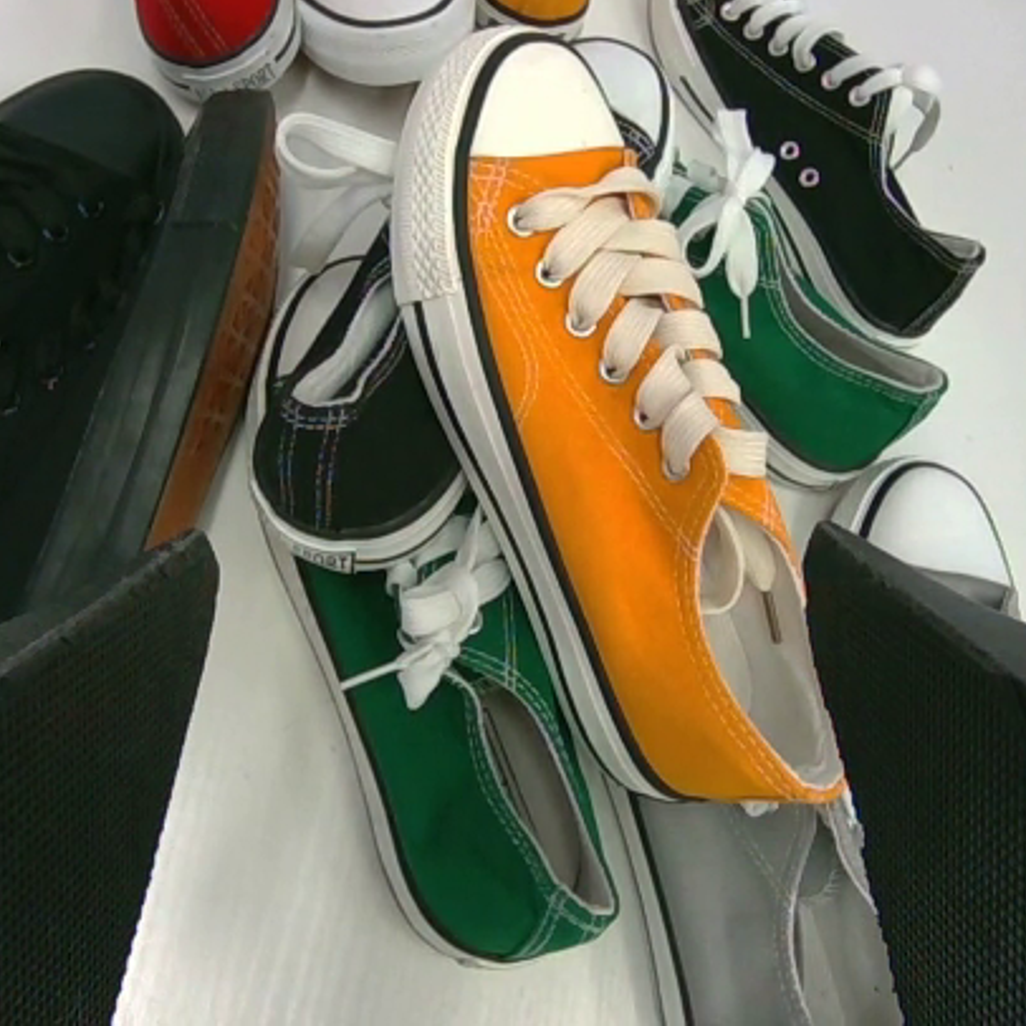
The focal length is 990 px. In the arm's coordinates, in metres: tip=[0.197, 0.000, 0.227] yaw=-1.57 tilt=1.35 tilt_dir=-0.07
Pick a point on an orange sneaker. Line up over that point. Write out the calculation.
Orange sneaker: at (562, 337)
Where the gripper would land: (332, 758)
Offset right in the picture ≈ 0.045 m
Offset up in the picture ≈ 0.101 m
Picture right, in the arm's axes = (cos(yaw), sin(yaw)) = (cos(-1.57), sin(-1.57)) = (0.001, -1.000)
Picture up, in the arm's axes = (-sin(yaw), cos(yaw)) = (1.000, 0.001)
Move = offset right × picture right + offset up × picture up = 0.045 × (0.001, -1.000) + 0.101 × (1.000, 0.001) = (0.101, -0.045) m
Goal = tip + move = (0.197, 0.000) + (0.101, -0.045) = (0.298, -0.045) m
Distance to move = √(0.101² + (-0.045)²) = 0.111 m
Lined up before moving (within 0.02 m)? 0.111 ≥ 0.02, so no
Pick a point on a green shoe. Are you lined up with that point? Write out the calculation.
Green shoe: at (837, 395)
Where the gripper would land: (332, 758)
Offset right in the picture ≈ 0.184 m
Offset up in the picture ≈ 0.137 m
Picture right, in the arm's axes = (cos(yaw), sin(yaw)) = (cos(-1.57), sin(-1.57)) = (0.001, -1.000)
Picture up, in the arm's axes = (-sin(yaw), cos(yaw)) = (1.000, 0.001)
Move = offset right × picture right + offset up × picture up = 0.184 × (0.001, -1.000) + 0.137 × (1.000, 0.001) = (0.137, -0.184) m
Goal = tip + move = (0.197, 0.000) + (0.137, -0.184) = (0.334, -0.184) m
Distance to move = √(0.137² + (-0.184)²) = 0.229 m
Lined up (within 0.02 m)? 0.229 ≥ 0.02, so no
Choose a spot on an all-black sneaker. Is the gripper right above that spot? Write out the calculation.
All-black sneaker: at (102, 420)
Where the gripper would land: (332, 758)
Offset right in the picture ≈ -0.081 m
Offset up in the picture ≈ 0.081 m
Picture right, in the arm's axes = (cos(yaw), sin(yaw)) = (cos(-1.57), sin(-1.57)) = (0.001, -1.000)
Picture up, in the arm's axes = (-sin(yaw), cos(yaw)) = (1.000, 0.001)
Move = offset right × picture right + offset up × picture up = -0.081 × (0.001, -1.000) + 0.081 × (1.000, 0.001) = (0.081, 0.081) m
Goal = tip + move = (0.197, 0.000) + (0.081, 0.081) = (0.278, 0.081) m
Distance to move = √(0.081² + 0.081²) = 0.115 m
Lined up (within 0.02 m)? 0.115 ≥ 0.02, so no
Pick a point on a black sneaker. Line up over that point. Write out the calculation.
Black sneaker: at (736, 39)
Where the gripper would land: (332, 758)
Offset right in the picture ≈ 0.168 m
Offset up in the picture ≈ 0.340 m
Picture right, in the arm's axes = (cos(yaw), sin(yaw)) = (cos(-1.57), sin(-1.57)) = (0.001, -1.000)
Picture up, in the arm's axes = (-sin(yaw), cos(yaw)) = (1.000, 0.001)
Move = offset right × picture right + offset up × picture up = 0.168 × (0.001, -1.000) + 0.340 × (1.000, 0.001) = (0.340, -0.168) m
Goal = tip + move = (0.197, 0.000) + (0.340, -0.168) = (0.537, -0.168) m
Distance to move = √(0.340² + (-0.168)²) = 0.379 m
Lined up before moving (within 0.02 m)? 0.379 ≥ 0.02, so no
